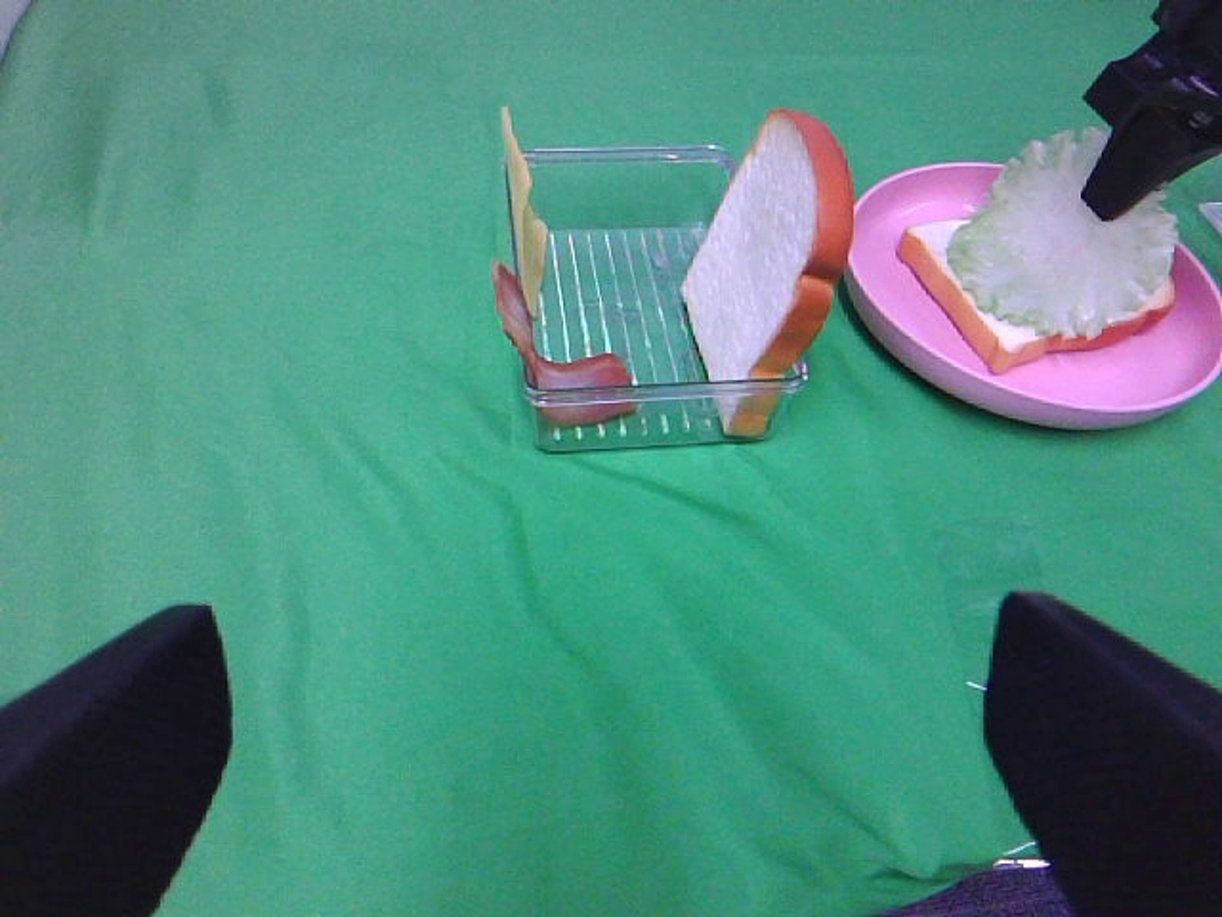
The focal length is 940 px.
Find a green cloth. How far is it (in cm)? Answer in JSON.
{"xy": [642, 679], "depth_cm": 38.8}
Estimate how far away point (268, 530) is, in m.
0.422
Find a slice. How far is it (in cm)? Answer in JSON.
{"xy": [766, 268], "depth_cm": 43.5}
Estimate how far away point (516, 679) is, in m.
0.385
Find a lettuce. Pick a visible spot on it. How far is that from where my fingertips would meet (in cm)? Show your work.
Where the fingertips would meet: at (606, 664), depth ≈ 12.1 cm
Lettuce: at (1051, 268), depth ≈ 51.3 cm
Forward = object depth − fingertip depth = 51.3 − 12.1 = 39.2 cm
Right of the fingertips ≈ 24.0 cm
Down from the fingertips ≈ -11.2 cm
Straight-line distance = √(forward² + right² + down²) = √(39.2² + 24.0² + (-11.2)²) = 47.3 cm
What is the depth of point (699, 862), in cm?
34.4
